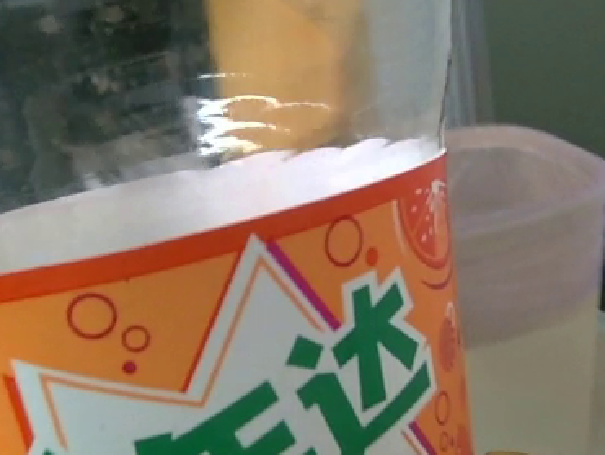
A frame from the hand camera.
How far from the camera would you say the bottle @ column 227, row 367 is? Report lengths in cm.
5.2 centimeters.
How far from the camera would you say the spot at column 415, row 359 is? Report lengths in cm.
6.1 centimeters.
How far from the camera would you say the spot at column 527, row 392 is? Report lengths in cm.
52.7 centimeters.
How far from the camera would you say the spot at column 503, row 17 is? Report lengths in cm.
252.5 centimeters.
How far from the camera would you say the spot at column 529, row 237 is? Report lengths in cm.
45.6 centimeters.
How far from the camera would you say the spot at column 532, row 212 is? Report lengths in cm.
46.0 centimeters.
